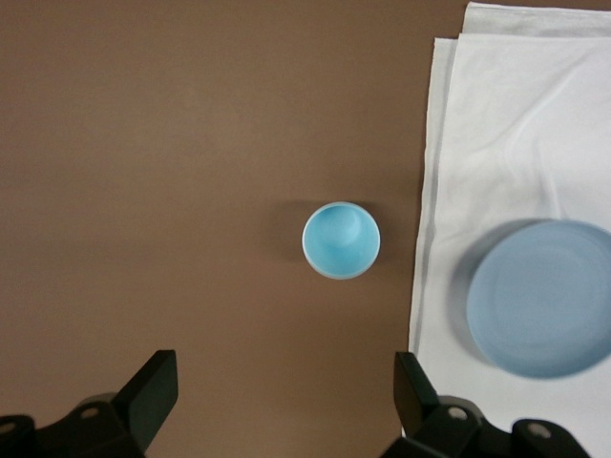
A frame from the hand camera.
In a straight line, is the cloth @ (518, 119) more than 30 inches from where the gripper's fingertips are?
(A) Yes
(B) No
Answer: B
Horizontally speaking, would a leftward step take the gripper away from the blue plate @ (539, 291)?
(A) No
(B) Yes
Answer: B
Toward the blue plate @ (539, 291), does the cloth @ (518, 119) need to move up or down in the image?
(A) up
(B) down
Answer: B
